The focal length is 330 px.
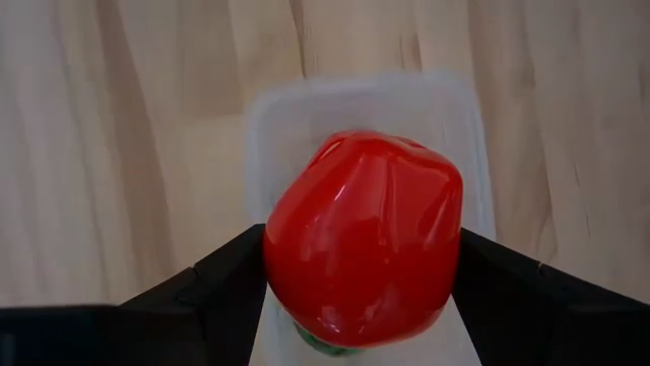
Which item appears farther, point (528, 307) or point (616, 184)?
point (616, 184)

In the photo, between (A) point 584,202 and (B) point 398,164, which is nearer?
(B) point 398,164

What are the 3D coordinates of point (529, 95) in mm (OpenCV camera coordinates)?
(160, -72, 257)

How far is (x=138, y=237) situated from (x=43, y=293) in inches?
2.72

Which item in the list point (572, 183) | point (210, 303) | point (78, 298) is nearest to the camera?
point (210, 303)

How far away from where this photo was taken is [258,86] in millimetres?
230

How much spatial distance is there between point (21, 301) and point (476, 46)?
36.5 centimetres

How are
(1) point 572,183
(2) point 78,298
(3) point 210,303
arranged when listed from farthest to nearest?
(1) point 572,183
(2) point 78,298
(3) point 210,303

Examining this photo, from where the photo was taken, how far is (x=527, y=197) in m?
0.257

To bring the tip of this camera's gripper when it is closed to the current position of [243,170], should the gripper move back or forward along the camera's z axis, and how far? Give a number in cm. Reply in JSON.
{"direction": "forward", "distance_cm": 12.0}

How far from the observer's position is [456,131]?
24.9 centimetres

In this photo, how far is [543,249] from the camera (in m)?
0.259

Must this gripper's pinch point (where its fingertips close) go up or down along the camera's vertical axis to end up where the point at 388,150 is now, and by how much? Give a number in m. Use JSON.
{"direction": "up", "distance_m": 0.027}

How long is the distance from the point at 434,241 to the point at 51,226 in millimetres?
248

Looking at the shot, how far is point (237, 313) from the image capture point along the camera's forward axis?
0.076 metres

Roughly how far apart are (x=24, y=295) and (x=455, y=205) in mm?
272

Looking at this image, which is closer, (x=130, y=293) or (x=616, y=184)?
(x=130, y=293)

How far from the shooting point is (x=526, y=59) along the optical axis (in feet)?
0.842

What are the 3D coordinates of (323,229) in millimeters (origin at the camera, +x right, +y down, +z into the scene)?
(-1, 10, 76)

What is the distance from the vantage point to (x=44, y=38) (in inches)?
8.38

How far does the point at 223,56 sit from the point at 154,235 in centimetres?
13.1

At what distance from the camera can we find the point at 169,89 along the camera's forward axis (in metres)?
0.223

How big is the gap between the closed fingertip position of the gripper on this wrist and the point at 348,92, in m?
0.156

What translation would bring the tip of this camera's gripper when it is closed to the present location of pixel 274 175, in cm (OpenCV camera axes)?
(-4.7, -2.7, 12.2)

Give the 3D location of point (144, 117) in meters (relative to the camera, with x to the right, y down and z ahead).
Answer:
(-0.123, -0.046, 0.221)

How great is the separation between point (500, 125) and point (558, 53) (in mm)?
78

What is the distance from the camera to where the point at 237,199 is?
0.229m
